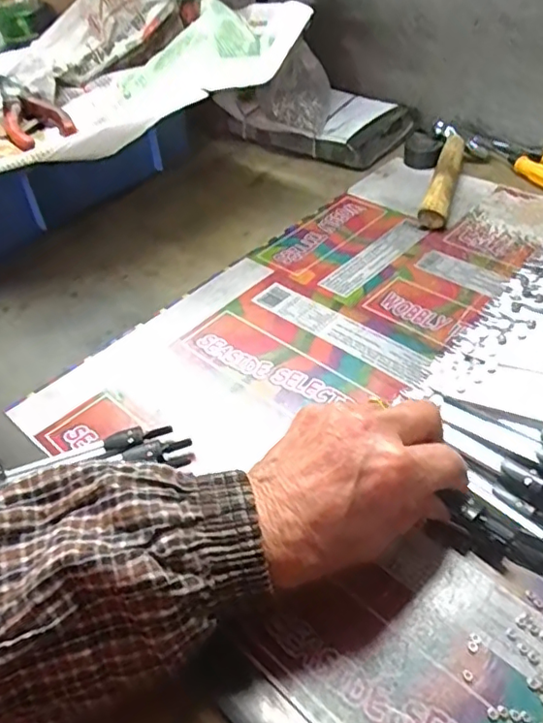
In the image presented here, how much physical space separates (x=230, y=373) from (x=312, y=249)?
0.162 metres

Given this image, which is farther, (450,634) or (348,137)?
(348,137)

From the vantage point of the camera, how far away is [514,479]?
0.982 ft

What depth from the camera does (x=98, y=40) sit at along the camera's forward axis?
1.821ft

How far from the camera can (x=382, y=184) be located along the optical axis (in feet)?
1.840

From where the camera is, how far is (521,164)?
546 mm

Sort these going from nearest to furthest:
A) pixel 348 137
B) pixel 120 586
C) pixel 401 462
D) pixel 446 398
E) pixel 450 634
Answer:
pixel 120 586 < pixel 401 462 < pixel 450 634 < pixel 446 398 < pixel 348 137

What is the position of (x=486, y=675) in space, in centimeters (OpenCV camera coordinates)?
(9.3, 13.6, 24.7)

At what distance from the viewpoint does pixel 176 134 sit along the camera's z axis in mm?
611

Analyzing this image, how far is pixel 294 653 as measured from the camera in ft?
0.855

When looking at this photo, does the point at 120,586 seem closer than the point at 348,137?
Yes

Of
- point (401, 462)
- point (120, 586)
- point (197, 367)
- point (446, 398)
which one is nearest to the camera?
point (120, 586)

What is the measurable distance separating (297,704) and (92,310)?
12.76 inches

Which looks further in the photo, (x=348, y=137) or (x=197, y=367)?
(x=348, y=137)

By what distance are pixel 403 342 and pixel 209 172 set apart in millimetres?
329

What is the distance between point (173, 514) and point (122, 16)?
51.4 cm

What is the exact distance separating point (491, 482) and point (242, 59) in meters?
0.389

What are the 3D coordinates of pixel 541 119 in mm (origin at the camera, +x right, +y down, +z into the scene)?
(265, -238, 561)

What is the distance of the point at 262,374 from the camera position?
393 mm

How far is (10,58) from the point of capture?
0.590m

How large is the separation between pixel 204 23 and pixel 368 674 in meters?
0.500

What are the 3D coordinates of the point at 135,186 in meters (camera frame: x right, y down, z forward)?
(-0.143, -0.183, 0.599)

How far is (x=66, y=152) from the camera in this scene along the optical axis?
437mm
